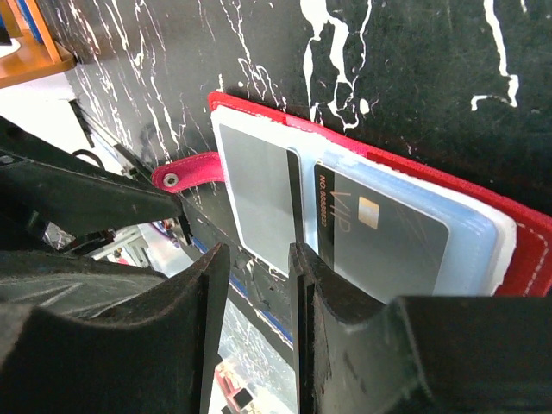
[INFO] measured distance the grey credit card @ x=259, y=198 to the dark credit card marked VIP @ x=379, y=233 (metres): 0.075
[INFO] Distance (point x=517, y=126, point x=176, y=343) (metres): 0.089
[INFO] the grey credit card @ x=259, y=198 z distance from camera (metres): 0.175
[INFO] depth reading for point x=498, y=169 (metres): 0.086
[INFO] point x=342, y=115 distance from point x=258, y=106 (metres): 0.047
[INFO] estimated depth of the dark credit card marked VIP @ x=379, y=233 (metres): 0.117
